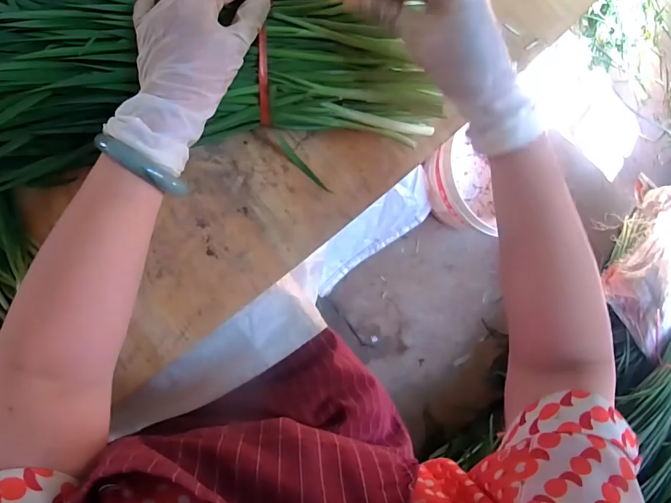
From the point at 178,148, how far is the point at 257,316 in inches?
6.77

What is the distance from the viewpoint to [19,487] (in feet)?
0.49

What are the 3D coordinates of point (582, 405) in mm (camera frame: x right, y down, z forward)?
(154, 94, 233)

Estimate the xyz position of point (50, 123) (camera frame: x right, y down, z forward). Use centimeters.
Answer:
(-21.7, -9.7, 28.3)

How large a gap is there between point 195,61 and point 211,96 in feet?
0.08

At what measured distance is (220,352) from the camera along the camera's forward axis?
1.183ft

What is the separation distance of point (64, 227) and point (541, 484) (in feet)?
0.99

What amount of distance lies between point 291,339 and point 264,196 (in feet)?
0.41

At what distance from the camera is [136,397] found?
1.129ft

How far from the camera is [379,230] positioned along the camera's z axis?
827mm

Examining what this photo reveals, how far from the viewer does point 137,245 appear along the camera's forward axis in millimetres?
248

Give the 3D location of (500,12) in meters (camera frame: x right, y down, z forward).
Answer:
(0.182, -0.239, 0.396)

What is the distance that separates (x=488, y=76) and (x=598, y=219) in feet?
3.05

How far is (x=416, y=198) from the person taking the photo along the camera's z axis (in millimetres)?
781

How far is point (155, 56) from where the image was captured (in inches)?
9.57

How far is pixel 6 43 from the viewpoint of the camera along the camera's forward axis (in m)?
0.27

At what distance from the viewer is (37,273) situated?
0.701ft
